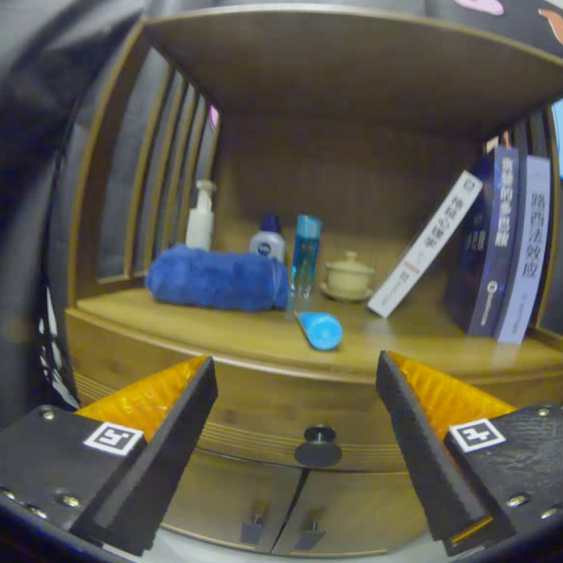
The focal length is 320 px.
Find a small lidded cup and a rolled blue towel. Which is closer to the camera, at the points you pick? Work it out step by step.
Small lidded cup: at (348, 275), depth ≈ 47.5 cm
Rolled blue towel: at (218, 278), depth ≈ 34.8 cm
Comparison: 34.8 < 47.5
Closer to the camera: rolled blue towel
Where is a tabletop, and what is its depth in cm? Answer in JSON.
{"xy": [451, 348], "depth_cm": 29.4}
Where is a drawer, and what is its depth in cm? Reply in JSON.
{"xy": [255, 420], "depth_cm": 23.2}
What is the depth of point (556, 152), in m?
0.317
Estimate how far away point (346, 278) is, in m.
0.476
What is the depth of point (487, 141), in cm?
52.3
